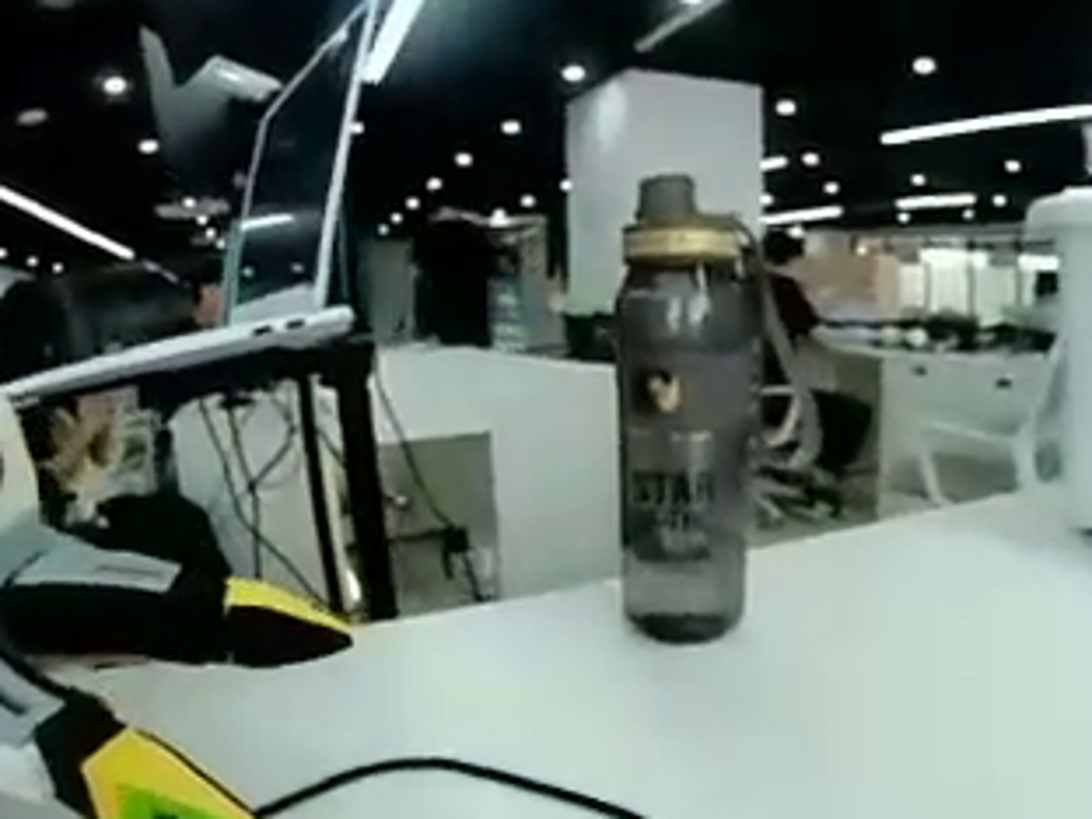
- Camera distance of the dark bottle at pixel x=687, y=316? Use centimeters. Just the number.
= 35.7
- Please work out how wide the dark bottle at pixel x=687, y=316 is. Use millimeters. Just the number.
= 69
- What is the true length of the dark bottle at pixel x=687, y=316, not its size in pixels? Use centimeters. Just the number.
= 24.3
